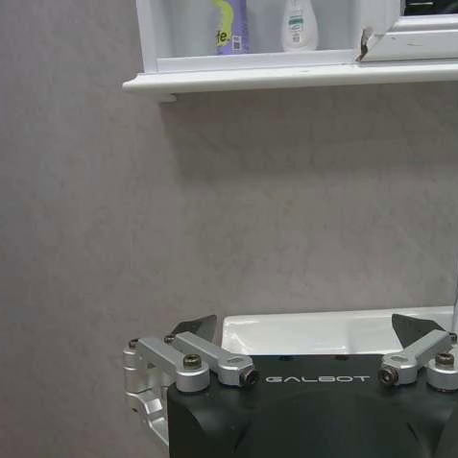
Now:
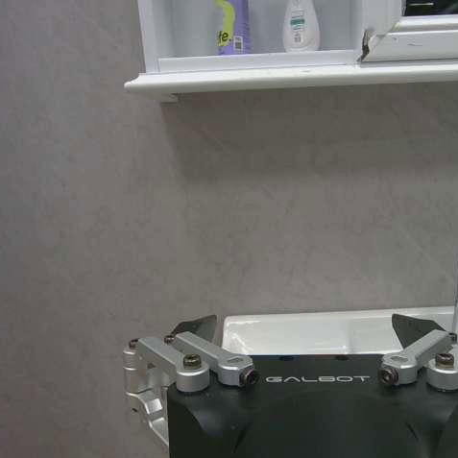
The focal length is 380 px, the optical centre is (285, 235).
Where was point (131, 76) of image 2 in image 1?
[129, 76]
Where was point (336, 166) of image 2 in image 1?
[335, 166]
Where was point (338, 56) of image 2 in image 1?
[337, 55]
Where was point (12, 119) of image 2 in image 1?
[10, 119]
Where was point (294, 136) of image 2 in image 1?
[293, 136]
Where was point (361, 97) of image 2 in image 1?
[360, 97]
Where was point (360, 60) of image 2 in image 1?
[359, 60]
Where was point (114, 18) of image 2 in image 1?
[113, 18]
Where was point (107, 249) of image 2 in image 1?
[106, 249]
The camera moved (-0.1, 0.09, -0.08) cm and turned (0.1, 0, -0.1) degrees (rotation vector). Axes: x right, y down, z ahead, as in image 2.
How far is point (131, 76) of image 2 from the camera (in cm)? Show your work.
In image 1: (129, 76)
Lens distortion: small
Corrected for the turn = (129, 76) rotated by (-0.1, 0, 0.1) degrees = (129, 77)
Parallax in x = 129 − 131 = -2 px, too small to triangulate
Depth by eye ≈ 54.6 cm
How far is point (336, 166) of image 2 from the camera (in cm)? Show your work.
In image 1: (335, 166)
Lens distortion: small
Corrected for the turn = (335, 166) rotated by (-0.1, 0, 0.1) degrees = (335, 167)
Parallax in x = 335 − 336 = -1 px, too small to triangulate
Depth by eye ≈ 59.6 cm
